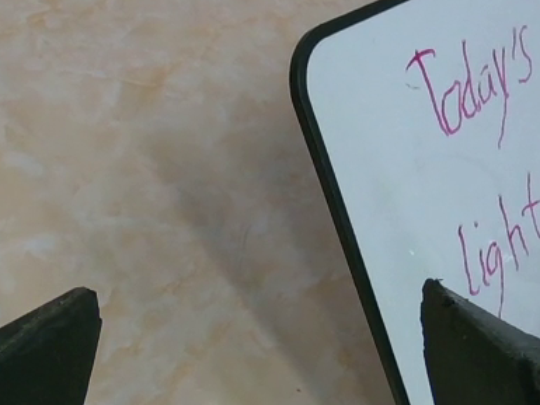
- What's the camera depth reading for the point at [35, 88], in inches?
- 14.7 inches.
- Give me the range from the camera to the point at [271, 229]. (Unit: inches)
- 15.4 inches.
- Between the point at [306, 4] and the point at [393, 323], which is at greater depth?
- The point at [306, 4].
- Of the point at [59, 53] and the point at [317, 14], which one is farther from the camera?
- The point at [317, 14].
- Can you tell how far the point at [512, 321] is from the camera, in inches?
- 13.0 inches.
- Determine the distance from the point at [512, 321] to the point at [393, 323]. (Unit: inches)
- 4.5 inches.
